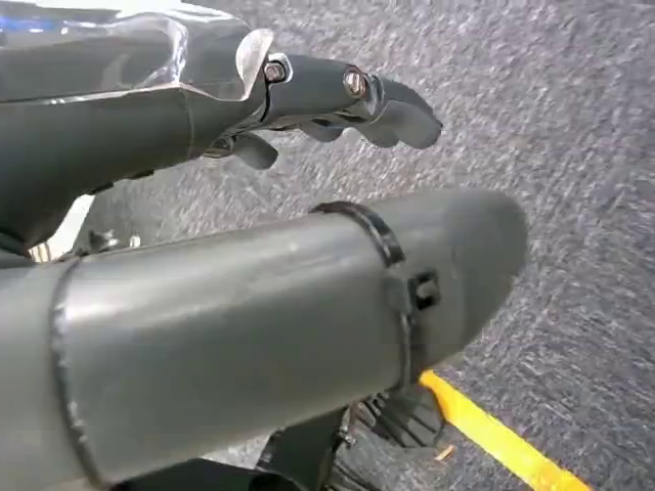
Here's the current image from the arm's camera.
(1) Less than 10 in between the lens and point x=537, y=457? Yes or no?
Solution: no
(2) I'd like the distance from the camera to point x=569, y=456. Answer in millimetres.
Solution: 554 mm
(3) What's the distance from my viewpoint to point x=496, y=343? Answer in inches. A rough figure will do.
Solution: 24 in
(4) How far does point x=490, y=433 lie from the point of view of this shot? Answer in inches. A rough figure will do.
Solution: 24 in
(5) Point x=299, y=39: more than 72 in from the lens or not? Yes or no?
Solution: no
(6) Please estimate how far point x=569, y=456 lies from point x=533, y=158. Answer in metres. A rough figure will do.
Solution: 0.40 m
